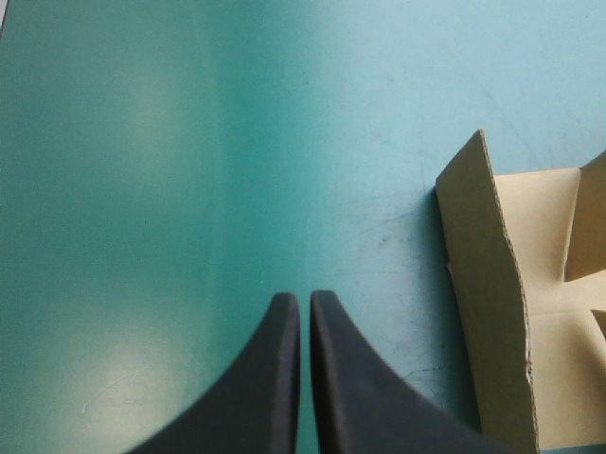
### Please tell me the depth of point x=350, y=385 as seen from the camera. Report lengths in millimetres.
Approximately 76 millimetres.

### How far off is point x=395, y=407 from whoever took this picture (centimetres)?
Approximately 6.9 centimetres.

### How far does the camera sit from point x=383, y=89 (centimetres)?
Approximately 30.5 centimetres.

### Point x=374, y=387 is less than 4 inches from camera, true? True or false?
True.

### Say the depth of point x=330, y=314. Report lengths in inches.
Approximately 4.0 inches.

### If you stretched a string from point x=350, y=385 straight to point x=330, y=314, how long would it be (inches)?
Approximately 1.0 inches.

